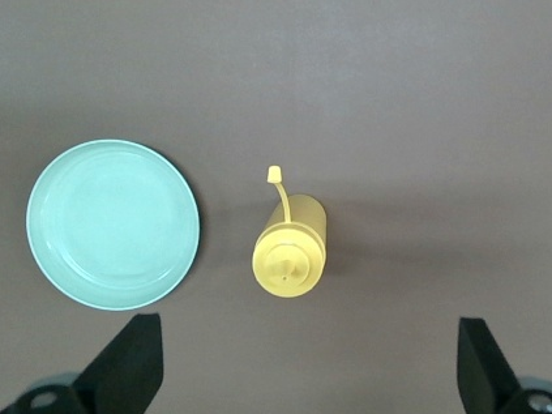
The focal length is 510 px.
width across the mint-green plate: 0.197 m
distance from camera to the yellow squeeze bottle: 0.425 m
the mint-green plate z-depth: 0.588 m
